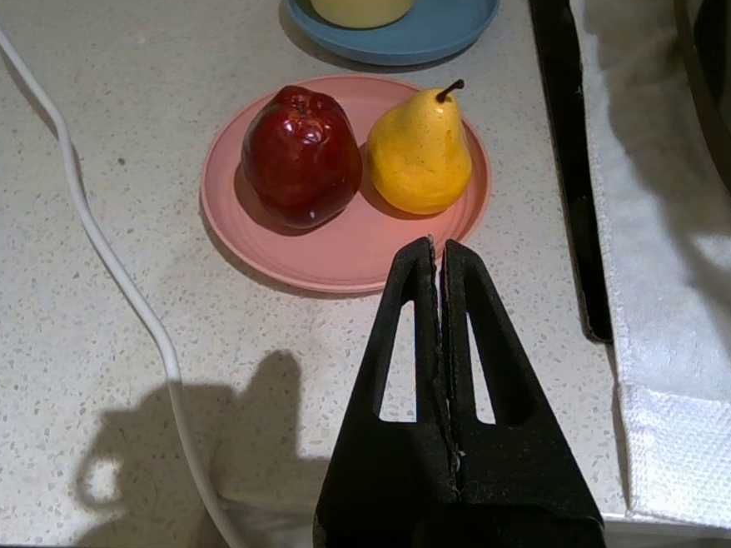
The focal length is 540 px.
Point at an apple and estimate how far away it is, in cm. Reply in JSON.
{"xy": [300, 161], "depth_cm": 31.9}
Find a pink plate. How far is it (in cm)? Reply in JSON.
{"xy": [330, 258], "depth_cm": 36.2}
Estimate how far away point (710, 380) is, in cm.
32.3
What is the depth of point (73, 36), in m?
0.490
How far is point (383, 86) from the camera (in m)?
0.437
